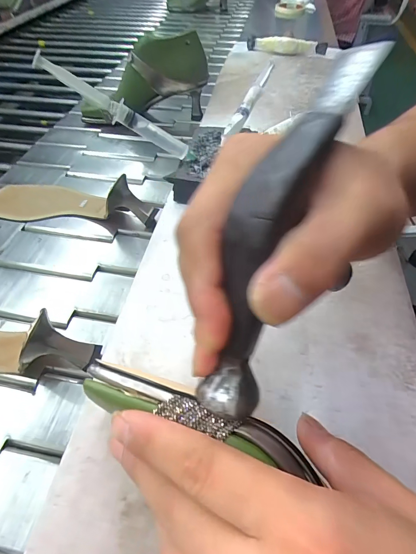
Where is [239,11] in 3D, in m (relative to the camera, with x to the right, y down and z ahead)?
(0.126, -1.058, 1.292)

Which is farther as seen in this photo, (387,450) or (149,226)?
(149,226)

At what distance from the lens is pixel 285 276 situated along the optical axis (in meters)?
0.110

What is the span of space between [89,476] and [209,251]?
0.560 ft

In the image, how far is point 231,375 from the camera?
14.0 centimetres

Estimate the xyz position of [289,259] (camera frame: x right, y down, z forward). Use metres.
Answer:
(0.028, -0.006, 0.110)

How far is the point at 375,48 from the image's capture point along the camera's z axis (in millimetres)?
137

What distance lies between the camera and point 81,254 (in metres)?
0.397

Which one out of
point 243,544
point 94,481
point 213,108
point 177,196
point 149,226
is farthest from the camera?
point 213,108

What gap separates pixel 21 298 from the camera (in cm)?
35.7

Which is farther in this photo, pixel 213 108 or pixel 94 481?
pixel 213 108

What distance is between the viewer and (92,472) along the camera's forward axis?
203 millimetres

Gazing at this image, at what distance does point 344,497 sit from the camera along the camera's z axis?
0.110 meters

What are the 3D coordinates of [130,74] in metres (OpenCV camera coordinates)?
(-0.132, -0.345, 0.552)

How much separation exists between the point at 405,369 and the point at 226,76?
615 millimetres

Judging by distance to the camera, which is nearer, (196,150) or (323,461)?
(323,461)

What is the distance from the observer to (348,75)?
0.138m

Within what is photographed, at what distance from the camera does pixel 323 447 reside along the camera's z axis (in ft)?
0.492

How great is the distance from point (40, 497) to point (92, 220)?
1.020 feet

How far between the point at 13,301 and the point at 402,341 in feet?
1.257

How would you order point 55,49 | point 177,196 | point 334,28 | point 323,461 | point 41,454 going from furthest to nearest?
point 334,28 > point 55,49 > point 177,196 > point 41,454 > point 323,461

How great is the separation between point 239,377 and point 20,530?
8.37 inches

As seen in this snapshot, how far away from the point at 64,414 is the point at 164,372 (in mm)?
106
